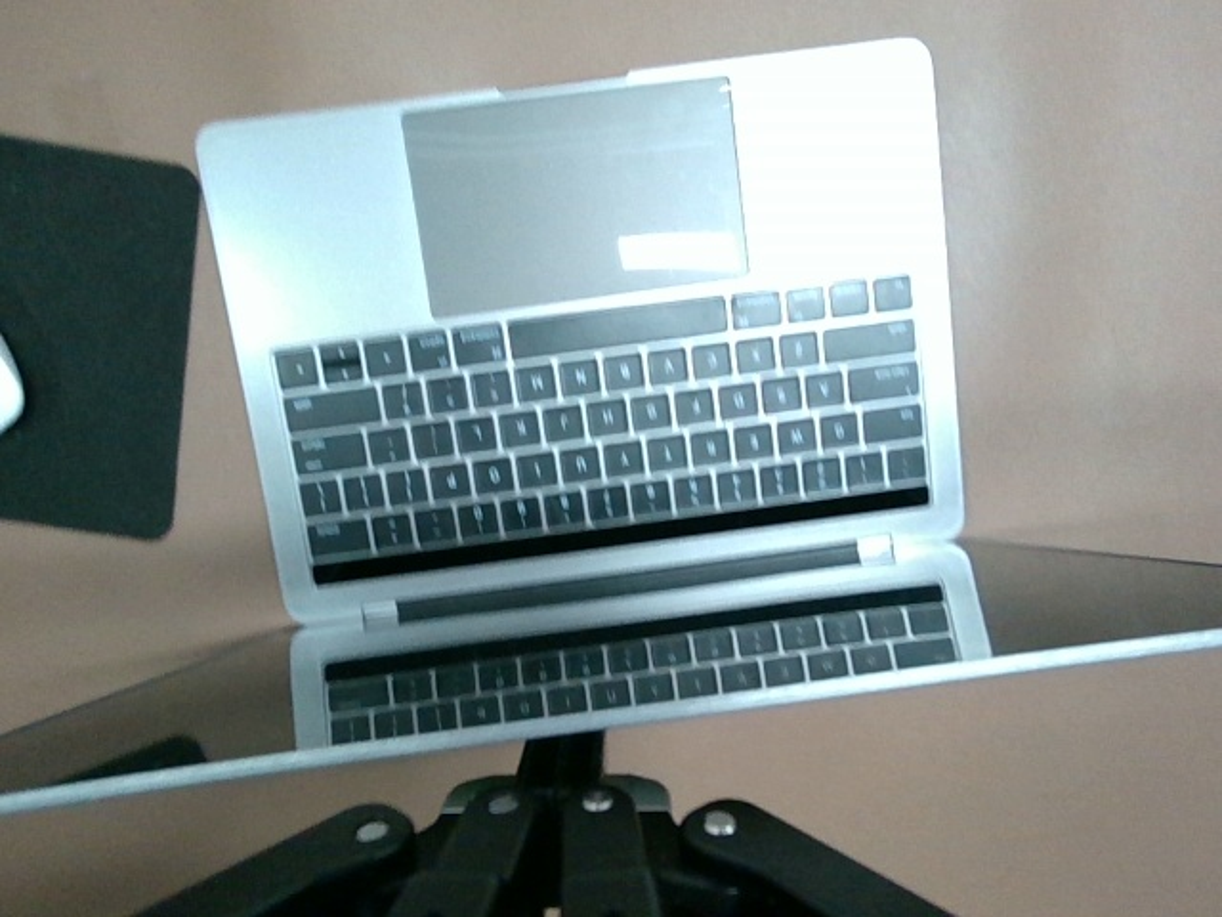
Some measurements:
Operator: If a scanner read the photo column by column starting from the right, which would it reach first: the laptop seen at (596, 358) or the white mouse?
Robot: the laptop
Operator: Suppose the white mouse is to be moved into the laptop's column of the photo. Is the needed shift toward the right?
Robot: yes
